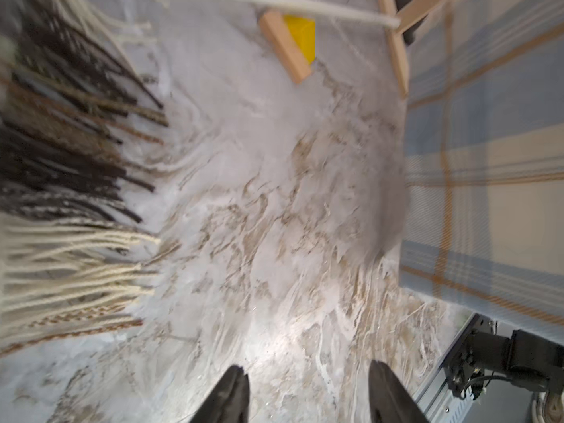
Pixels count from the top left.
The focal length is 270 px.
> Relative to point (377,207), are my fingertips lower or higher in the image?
lower
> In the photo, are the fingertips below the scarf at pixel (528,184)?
yes
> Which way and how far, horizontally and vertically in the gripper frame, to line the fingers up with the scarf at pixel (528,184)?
right: 6.5in, up: 0.9in
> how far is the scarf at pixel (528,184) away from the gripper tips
8.3in
